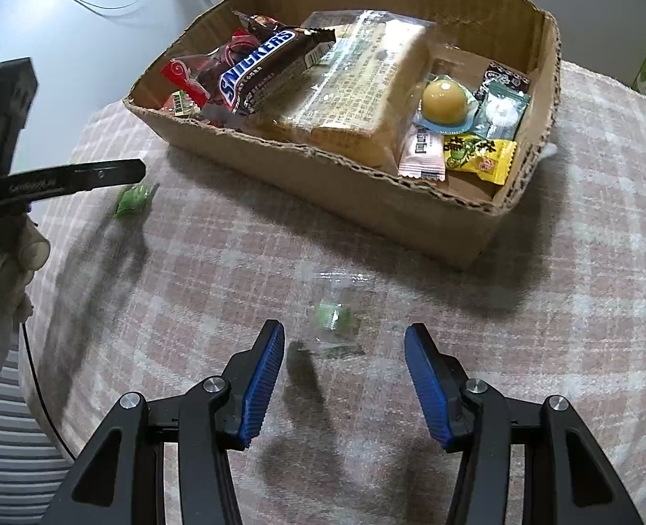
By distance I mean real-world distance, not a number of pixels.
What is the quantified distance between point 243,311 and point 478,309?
0.12 m

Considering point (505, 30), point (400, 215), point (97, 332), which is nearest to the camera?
point (400, 215)

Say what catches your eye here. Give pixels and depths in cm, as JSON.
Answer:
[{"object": "small green sweet", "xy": [334, 317], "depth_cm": 13.6}, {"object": "yellow sachet", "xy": [480, 155], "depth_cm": 11.9}, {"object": "blister", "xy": [444, 100], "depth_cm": 12.4}]

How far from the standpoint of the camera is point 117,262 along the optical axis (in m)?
0.19

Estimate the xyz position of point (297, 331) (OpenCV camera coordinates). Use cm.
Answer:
(-1.2, 3.3, 13.9)

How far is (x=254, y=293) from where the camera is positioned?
152 mm

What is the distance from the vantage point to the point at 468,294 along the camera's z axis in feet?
0.40

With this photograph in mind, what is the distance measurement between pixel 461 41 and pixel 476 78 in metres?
0.04

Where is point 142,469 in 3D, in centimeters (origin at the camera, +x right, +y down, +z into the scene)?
(-4.4, 5.0, 4.7)

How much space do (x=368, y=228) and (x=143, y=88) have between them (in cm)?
20.7

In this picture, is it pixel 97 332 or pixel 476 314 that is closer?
pixel 476 314

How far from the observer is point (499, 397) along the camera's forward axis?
0.06 metres

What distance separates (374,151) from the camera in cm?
12.2

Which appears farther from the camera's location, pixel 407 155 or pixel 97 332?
pixel 97 332

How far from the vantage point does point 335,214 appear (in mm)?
151

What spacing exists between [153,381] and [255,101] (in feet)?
0.56

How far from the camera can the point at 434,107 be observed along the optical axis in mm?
128

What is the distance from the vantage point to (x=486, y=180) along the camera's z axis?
0.12 metres
